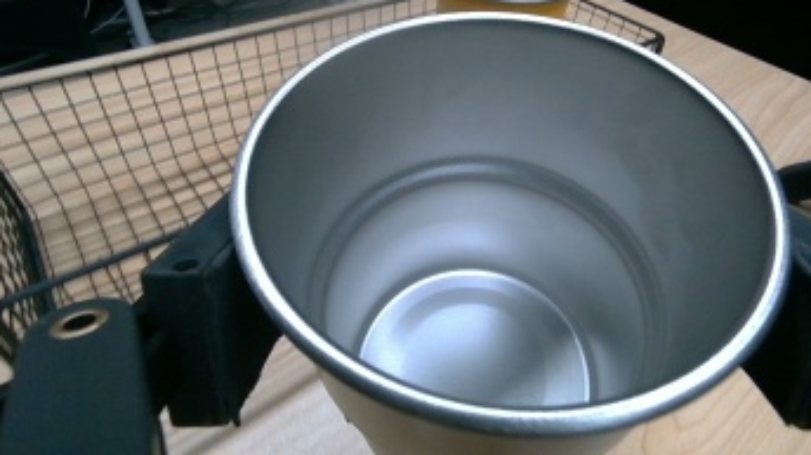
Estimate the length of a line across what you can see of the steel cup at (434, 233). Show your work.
Real size ~ 6.7 cm
Edge pixels: (234, 233), (788, 233)
Apparent size = 788 - 234 = 554 px
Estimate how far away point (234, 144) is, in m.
0.343
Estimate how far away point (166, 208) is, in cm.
29.4
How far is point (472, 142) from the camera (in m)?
0.103
